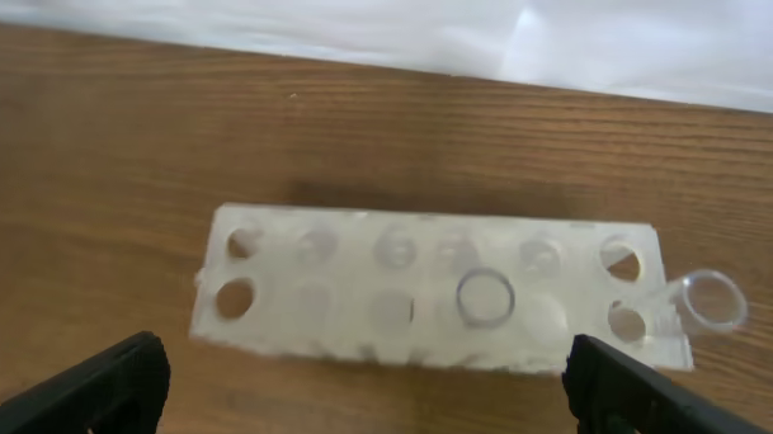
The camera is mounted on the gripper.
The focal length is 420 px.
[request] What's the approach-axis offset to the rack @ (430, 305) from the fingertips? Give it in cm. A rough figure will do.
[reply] about 6 centimetres
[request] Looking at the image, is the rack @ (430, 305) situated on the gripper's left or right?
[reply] right
